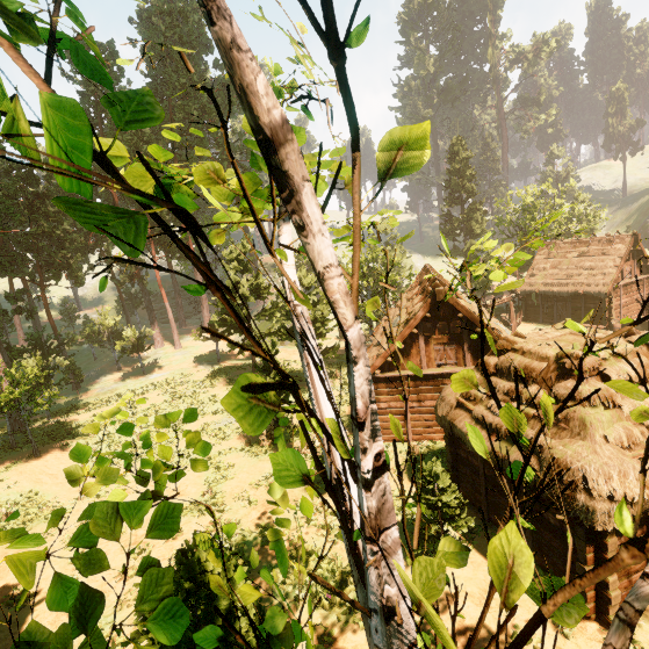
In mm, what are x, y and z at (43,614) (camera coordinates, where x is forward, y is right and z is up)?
(12512, -9301, -9600)

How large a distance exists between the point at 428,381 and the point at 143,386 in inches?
1106

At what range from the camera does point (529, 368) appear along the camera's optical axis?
11.6 meters

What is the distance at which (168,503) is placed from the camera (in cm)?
247

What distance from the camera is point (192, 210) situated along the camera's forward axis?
375 centimetres

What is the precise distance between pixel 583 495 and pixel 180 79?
53.3m

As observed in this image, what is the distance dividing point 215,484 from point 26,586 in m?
17.6

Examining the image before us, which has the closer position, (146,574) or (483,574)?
(146,574)

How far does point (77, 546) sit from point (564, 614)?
304cm

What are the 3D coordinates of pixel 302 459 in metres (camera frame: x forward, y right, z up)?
(1.69, -0.10, -0.61)

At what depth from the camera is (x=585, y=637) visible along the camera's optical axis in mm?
9571

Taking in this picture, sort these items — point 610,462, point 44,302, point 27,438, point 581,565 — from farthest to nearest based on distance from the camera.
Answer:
1. point 44,302
2. point 27,438
3. point 581,565
4. point 610,462

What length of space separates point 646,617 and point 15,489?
2605 cm

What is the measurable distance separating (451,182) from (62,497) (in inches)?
2209

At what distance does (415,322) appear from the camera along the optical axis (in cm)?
1773

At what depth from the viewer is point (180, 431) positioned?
2492 cm

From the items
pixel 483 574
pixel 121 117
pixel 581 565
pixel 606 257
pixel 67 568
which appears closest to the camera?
pixel 121 117

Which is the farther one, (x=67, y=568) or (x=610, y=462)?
(x=67, y=568)

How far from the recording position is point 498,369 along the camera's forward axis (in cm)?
1300

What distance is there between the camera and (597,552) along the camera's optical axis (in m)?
9.48

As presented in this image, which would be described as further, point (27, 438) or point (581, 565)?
point (27, 438)

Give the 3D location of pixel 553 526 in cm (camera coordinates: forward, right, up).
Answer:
(1074, 654, -577)

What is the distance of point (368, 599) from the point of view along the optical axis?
4.76 feet
